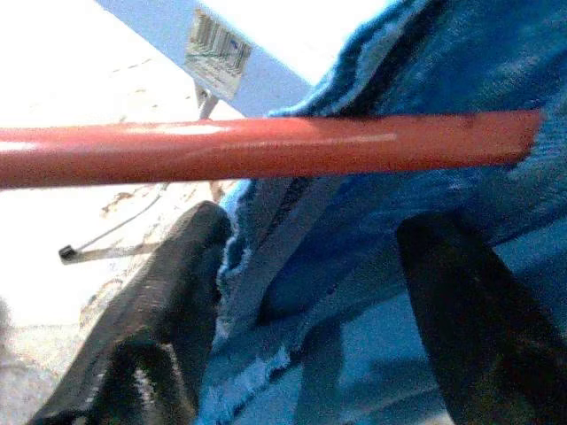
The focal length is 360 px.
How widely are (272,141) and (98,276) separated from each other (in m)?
0.850

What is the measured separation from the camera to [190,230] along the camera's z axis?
7.7cm

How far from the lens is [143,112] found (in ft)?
3.397

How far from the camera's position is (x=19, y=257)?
2.493 feet

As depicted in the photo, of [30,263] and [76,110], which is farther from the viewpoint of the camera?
[76,110]

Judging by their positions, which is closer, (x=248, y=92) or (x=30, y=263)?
(x=248, y=92)

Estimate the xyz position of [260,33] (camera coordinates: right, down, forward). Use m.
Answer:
(-0.011, -0.083, 0.170)

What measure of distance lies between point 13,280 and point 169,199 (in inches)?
14.24

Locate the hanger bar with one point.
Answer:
(265, 147)

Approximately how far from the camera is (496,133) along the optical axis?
63 mm

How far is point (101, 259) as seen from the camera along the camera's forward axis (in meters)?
0.805

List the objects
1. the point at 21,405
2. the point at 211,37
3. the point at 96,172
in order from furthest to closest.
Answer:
the point at 21,405, the point at 211,37, the point at 96,172

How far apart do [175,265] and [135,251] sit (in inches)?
32.93

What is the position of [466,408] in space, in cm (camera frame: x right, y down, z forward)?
(3.3, 3.6, 6.5)

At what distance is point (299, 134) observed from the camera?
0.056 metres

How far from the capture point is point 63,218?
2.689 ft

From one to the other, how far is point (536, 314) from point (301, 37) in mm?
159

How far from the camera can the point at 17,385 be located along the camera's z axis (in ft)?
2.165
